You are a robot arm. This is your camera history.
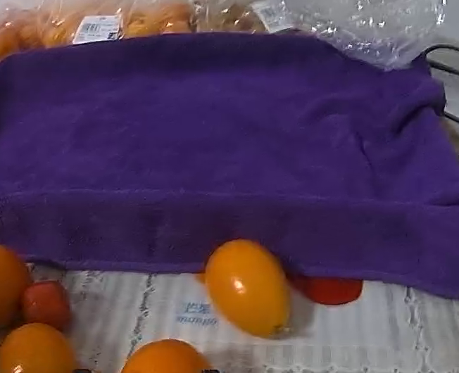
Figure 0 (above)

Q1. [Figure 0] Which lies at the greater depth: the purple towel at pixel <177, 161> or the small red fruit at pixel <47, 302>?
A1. purple towel

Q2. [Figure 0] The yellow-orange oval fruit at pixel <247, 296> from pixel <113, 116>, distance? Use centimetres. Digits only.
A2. 19.1

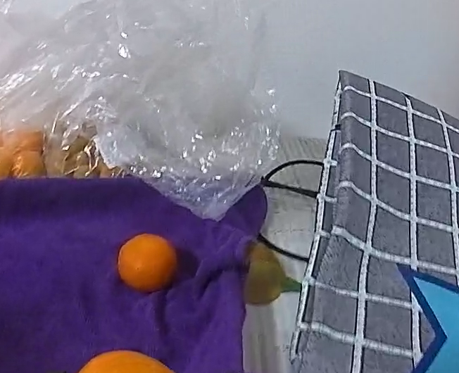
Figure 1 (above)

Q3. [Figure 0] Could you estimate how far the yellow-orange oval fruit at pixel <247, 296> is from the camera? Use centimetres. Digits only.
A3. 16.2

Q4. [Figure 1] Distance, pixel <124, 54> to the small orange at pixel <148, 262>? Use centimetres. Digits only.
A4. 20.0

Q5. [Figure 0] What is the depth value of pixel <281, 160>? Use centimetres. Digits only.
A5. 25.3

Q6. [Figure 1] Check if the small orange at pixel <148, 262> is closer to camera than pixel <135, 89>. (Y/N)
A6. Y.

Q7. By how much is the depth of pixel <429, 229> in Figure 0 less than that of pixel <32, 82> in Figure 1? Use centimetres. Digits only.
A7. 24.5

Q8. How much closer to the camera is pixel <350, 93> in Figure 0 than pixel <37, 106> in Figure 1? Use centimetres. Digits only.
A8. 10.8

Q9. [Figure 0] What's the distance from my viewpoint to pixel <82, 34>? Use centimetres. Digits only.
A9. 41.8

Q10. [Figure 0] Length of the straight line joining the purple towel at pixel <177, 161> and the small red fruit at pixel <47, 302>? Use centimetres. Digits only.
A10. 12.0

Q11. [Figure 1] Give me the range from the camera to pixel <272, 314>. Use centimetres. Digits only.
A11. 28.3

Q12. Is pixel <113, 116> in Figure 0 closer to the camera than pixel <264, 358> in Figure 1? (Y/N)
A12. N.

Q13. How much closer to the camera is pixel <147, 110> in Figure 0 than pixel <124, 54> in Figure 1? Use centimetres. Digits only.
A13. 6.3

